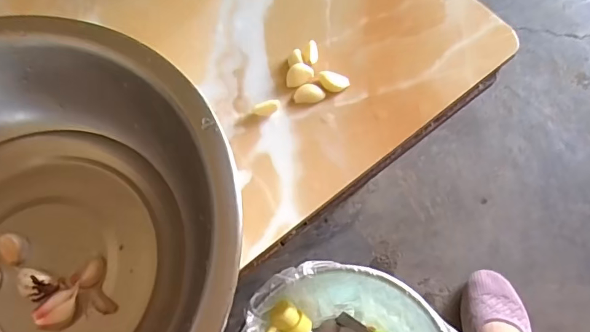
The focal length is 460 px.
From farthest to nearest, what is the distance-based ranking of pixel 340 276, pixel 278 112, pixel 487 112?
pixel 487 112 → pixel 340 276 → pixel 278 112

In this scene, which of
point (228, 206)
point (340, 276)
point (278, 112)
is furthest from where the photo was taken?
point (340, 276)

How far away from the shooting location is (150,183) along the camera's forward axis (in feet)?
1.069

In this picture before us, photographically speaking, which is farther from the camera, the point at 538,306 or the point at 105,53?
the point at 538,306

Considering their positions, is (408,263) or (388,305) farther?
(408,263)

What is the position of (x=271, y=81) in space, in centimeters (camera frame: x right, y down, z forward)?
(-1.9, -6.8, 37.6)

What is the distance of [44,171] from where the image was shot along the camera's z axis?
0.334m

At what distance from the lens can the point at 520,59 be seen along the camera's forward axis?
0.861 metres

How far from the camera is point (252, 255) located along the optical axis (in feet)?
1.055

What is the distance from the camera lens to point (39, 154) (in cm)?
33.4

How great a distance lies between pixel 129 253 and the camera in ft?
1.047

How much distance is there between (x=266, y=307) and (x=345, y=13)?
0.952 feet

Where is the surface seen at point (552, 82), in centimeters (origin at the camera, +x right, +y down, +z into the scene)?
(45.4, -14.8, 81.8)

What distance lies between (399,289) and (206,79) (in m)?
0.278

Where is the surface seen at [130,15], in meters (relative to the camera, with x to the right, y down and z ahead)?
(-0.144, -0.132, 0.407)

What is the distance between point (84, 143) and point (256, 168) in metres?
0.126

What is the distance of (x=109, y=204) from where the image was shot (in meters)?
0.329

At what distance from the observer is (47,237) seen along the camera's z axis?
0.327m

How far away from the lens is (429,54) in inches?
15.19

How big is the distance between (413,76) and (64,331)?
1.024 ft

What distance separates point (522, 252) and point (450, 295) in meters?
0.130

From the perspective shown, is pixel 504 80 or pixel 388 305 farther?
pixel 504 80

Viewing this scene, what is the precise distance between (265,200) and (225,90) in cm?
10.0
